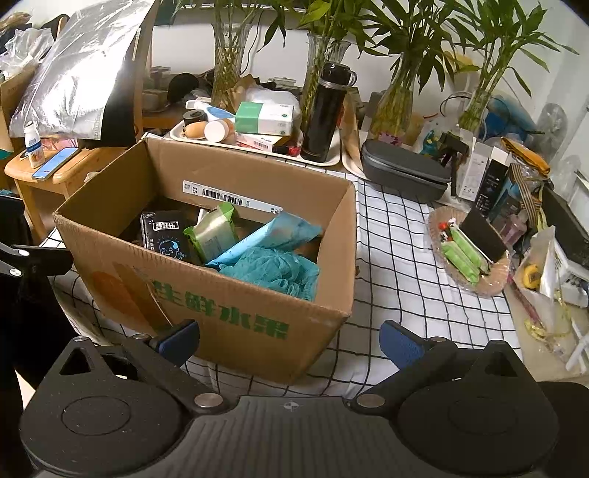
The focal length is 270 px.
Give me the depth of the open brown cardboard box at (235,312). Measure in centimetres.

It's roughly 19.2 centimetres from the lens.

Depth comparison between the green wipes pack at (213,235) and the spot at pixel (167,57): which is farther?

That's the spot at pixel (167,57).

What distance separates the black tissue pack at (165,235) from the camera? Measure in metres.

Looks like 0.276 metres.

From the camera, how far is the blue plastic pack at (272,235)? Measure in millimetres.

That's 274 millimetres.

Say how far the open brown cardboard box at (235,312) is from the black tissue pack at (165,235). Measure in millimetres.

Around 142 millimetres.

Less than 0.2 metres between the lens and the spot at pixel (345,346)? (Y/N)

N.

